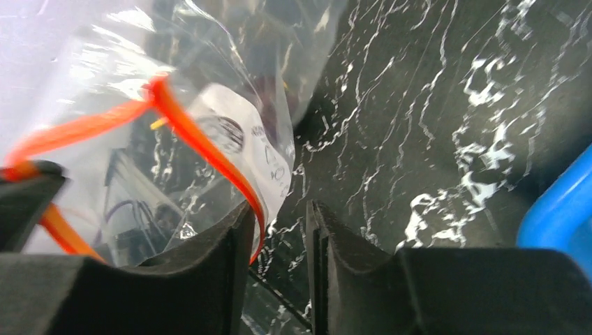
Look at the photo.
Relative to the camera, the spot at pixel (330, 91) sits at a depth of 35 cm.
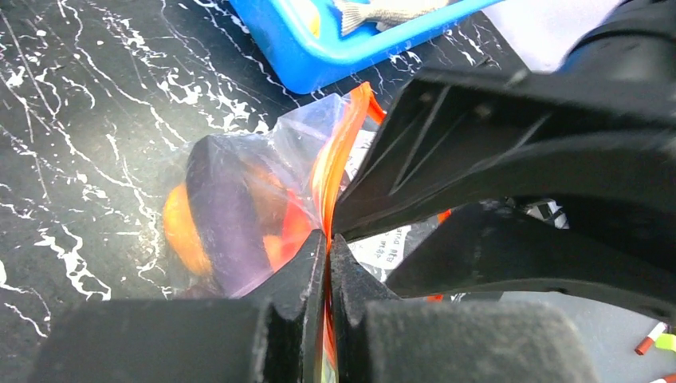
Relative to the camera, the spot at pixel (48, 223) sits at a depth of 30 cm.
